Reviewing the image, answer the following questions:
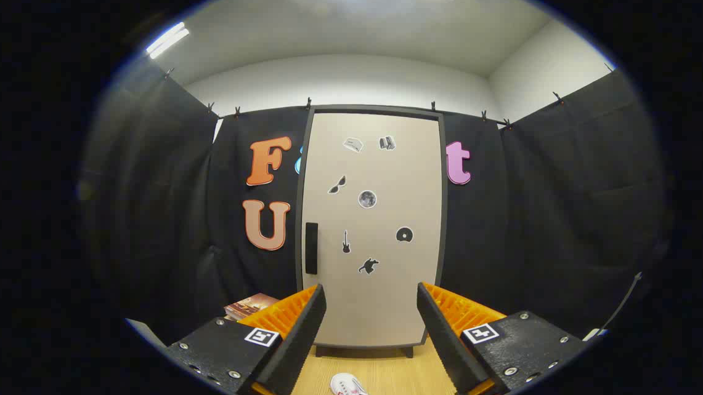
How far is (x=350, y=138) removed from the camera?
19.44 inches

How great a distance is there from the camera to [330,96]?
124.0 cm

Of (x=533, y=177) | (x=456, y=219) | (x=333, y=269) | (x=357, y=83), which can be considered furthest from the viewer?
(x=357, y=83)

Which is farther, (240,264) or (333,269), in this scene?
(240,264)

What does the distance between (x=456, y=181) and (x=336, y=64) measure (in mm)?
1381

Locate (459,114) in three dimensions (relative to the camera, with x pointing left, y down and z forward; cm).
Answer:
(-70.0, -64.6, 110.1)

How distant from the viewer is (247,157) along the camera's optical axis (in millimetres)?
1091

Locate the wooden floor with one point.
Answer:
(397, 373)

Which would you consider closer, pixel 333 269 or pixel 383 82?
pixel 333 269

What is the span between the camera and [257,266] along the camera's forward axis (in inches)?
40.29

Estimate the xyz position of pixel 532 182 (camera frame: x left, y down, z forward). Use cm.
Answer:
(-93.5, -10.2, 73.9)

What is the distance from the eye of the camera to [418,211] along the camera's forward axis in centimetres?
46.2

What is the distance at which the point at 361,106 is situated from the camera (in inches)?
20.07

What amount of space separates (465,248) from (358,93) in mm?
1360

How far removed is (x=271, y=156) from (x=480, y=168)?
4.099ft

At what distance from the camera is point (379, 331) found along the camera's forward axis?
0.444m

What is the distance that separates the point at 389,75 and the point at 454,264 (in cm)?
159.4

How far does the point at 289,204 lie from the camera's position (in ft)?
3.367
